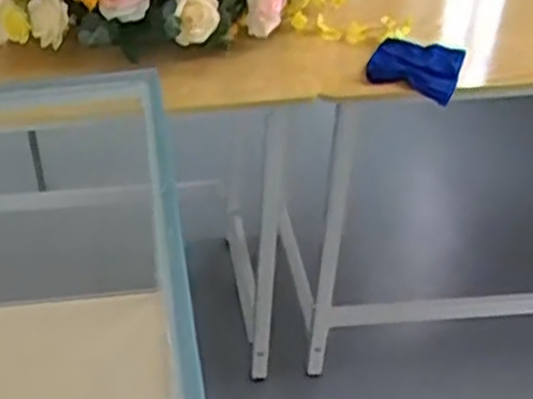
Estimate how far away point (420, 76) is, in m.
1.29
